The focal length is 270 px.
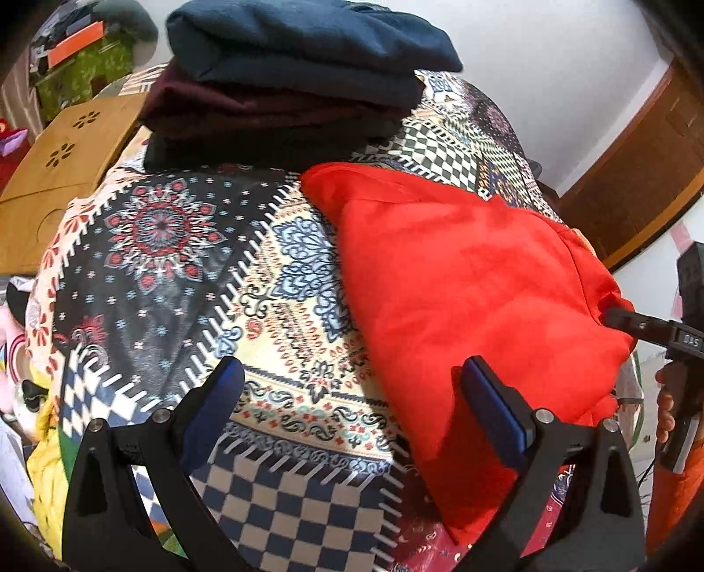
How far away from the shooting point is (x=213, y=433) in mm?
75

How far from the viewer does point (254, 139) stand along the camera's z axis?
0.687 feet

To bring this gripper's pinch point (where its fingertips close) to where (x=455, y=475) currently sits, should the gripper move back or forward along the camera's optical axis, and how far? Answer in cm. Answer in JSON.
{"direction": "back", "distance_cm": 3.2}

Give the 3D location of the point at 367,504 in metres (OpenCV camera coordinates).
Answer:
(0.008, 0.122, 0.113)

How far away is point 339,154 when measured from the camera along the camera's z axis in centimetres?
27.0

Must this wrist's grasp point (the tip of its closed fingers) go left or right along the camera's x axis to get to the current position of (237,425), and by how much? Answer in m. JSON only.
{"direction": "left", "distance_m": 0.070}

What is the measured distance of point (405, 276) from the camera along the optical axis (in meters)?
0.144

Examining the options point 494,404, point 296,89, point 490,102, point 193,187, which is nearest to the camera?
point 494,404

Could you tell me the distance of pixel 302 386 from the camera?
0.522 feet

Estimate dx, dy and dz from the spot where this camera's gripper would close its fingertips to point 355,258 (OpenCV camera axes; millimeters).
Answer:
(2, -51, 33)

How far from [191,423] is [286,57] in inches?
8.87

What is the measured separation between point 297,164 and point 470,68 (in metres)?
1.473

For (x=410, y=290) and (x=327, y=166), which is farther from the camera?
(x=327, y=166)

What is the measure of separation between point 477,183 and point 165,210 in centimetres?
37.8

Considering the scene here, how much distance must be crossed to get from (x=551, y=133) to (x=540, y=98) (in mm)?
335

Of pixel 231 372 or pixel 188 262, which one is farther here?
pixel 188 262

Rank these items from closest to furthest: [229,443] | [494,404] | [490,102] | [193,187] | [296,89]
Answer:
[494,404], [229,443], [296,89], [193,187], [490,102]

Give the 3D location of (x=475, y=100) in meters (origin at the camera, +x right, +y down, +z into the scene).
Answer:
(0.325, -0.487, 0.535)

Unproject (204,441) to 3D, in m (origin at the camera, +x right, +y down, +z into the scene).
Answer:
(-0.049, 0.052, 0.068)

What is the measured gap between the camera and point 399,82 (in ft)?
0.622

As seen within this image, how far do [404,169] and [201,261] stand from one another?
24.0cm

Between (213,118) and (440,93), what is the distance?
1.796 feet

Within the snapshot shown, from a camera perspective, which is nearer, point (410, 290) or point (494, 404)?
point (494, 404)

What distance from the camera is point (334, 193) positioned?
8.20 inches

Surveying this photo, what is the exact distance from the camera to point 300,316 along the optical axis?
18.5 centimetres

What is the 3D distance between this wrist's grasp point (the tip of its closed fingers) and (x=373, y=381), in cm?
4.8

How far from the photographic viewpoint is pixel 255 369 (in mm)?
160
